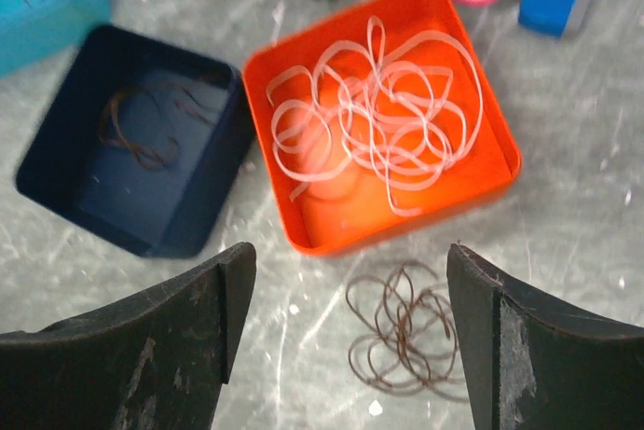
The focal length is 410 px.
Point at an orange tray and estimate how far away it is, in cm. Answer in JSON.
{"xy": [337, 217], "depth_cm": 36.1}
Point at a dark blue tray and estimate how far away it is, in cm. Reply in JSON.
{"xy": [148, 208], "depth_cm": 40.6}
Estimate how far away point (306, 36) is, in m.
0.346
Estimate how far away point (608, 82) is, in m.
0.335
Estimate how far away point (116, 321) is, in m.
0.077
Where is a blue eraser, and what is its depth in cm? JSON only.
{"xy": [554, 1], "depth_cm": 33.4}
